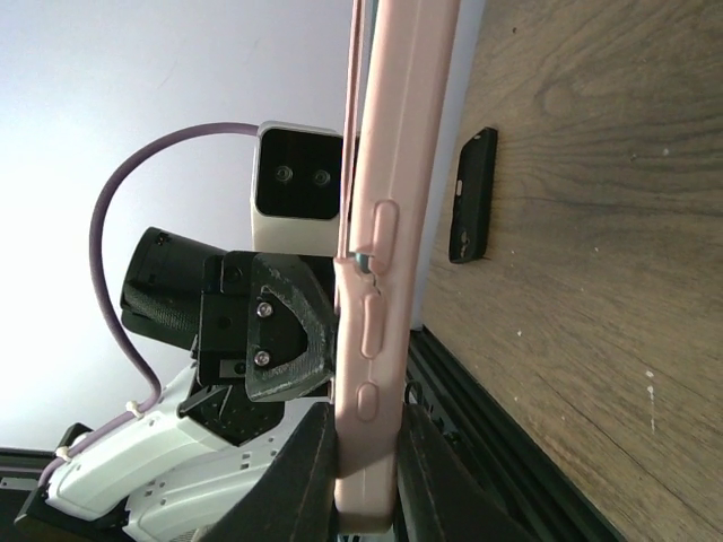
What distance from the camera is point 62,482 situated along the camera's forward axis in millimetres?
370

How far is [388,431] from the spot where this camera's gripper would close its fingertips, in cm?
1.6

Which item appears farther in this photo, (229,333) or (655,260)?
(655,260)

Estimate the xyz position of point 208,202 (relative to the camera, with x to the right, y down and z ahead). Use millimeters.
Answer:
(-224, -102, 654)

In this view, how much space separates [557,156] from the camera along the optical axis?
0.364m

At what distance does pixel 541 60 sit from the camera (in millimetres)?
414

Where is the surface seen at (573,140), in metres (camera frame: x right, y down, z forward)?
(0.169, -0.103, 0.346)

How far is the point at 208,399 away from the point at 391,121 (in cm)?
29.5

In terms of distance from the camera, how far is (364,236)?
7.4cm

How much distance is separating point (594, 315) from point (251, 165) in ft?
1.690

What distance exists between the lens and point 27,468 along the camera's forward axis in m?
0.687

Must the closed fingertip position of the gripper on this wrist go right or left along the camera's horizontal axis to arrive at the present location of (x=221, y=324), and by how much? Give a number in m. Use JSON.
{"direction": "left", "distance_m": 0.068}

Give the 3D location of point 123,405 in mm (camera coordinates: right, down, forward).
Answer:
(-379, 217, 703)

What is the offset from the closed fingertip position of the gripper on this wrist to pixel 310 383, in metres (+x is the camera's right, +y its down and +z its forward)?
(-0.019, 0.005, 0.057)

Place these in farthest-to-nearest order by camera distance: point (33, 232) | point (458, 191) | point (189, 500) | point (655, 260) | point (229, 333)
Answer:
point (33, 232)
point (458, 191)
point (189, 500)
point (655, 260)
point (229, 333)

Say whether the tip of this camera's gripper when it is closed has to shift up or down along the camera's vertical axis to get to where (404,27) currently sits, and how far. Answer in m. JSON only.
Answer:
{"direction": "up", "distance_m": 0.072}

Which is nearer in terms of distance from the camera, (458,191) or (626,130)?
(626,130)

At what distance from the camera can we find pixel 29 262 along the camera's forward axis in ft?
2.094

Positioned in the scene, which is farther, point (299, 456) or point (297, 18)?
point (297, 18)

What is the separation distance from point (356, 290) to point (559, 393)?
293 millimetres

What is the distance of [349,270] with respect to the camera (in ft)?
0.251

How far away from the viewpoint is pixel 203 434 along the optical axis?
0.339 m

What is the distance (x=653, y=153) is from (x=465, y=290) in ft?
0.864

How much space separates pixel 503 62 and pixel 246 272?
438mm

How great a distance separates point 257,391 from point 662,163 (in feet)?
0.851

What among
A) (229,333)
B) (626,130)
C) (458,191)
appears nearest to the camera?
(229,333)

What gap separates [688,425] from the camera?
21.7cm
